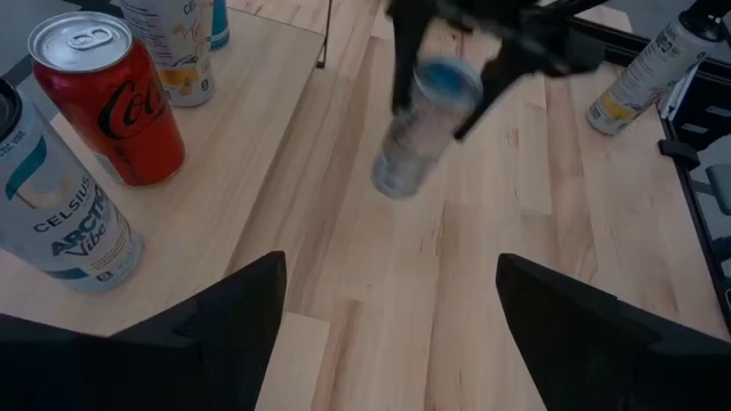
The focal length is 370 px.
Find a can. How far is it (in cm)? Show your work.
Position in the image: (417, 127)
Endpoints: (398, 115), (452, 139)
Size in pixels = √((452 - 398)² + (139 - 115)²) = 59 px
True size ≈ 4.4 cm
Depth = focal length × true size / size in pixels = 370 × 4.4 / 59 = 27.6 cm
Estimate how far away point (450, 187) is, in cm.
43.4
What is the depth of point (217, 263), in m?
0.30
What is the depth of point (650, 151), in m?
0.53
